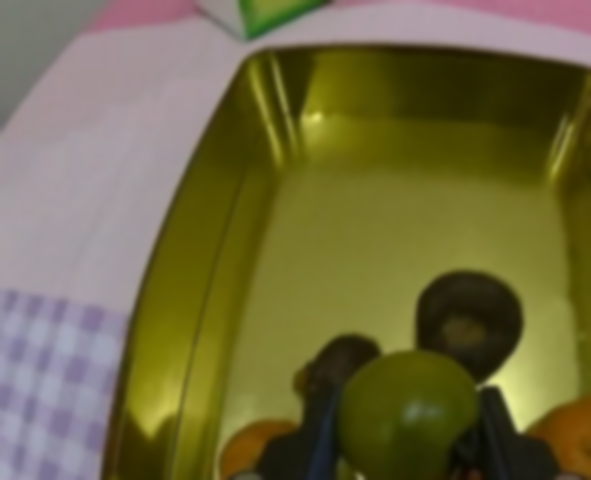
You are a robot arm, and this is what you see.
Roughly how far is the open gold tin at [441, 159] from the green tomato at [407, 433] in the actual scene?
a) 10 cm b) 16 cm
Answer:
b
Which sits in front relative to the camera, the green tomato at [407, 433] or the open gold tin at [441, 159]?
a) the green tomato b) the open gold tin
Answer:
a
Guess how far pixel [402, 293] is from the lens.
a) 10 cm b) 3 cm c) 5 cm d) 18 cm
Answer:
d
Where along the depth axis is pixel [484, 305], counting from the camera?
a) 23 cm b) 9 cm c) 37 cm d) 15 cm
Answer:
d
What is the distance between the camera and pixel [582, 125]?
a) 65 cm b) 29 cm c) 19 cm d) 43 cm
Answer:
c
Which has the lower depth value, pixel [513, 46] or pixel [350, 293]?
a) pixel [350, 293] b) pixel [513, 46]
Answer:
a
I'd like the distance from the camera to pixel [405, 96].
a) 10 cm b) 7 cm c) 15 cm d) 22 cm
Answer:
d
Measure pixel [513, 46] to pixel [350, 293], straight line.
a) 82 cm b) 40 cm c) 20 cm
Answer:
c
